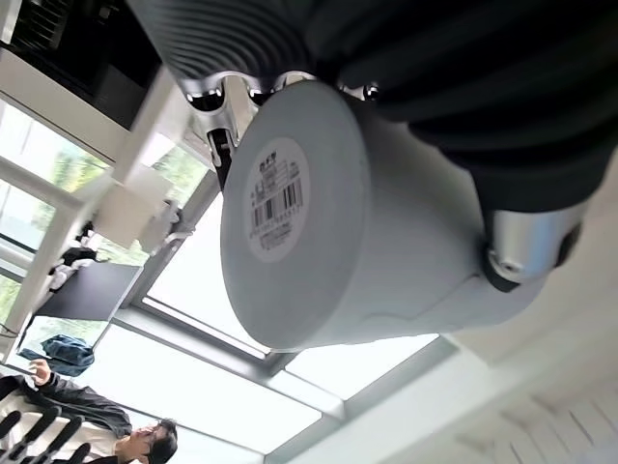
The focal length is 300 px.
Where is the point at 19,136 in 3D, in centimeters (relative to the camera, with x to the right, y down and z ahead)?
(-128.1, -49.0, 128.3)

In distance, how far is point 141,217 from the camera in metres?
0.94

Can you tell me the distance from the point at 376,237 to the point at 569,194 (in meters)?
0.04

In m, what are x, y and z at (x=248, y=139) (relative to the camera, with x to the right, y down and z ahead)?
(-0.022, -0.037, 0.101)

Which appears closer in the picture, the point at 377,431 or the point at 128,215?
the point at 128,215

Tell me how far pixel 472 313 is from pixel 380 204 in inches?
2.61

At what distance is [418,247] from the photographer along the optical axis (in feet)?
0.27

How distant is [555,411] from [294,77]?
2834mm

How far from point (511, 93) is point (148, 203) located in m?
1.03

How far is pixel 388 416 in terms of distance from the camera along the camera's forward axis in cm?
241.8

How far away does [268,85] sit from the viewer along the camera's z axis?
0.09 meters

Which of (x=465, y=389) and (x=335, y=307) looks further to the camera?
(x=465, y=389)

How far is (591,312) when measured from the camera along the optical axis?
171.3 centimetres

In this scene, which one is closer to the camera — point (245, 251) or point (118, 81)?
point (245, 251)

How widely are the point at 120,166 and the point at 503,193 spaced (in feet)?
2.75

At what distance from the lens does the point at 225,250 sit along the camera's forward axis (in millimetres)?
109

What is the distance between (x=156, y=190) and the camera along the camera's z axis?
909 millimetres

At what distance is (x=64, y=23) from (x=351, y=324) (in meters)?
0.87

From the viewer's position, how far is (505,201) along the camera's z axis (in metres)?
0.07

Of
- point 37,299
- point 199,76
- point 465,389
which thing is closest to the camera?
point 199,76

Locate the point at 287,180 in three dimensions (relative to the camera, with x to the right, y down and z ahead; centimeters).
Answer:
(-0.8, -2.0, 8.5)

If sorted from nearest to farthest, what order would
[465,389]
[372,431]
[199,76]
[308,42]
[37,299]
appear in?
[308,42]
[199,76]
[37,299]
[465,389]
[372,431]

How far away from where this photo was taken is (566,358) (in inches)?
67.23
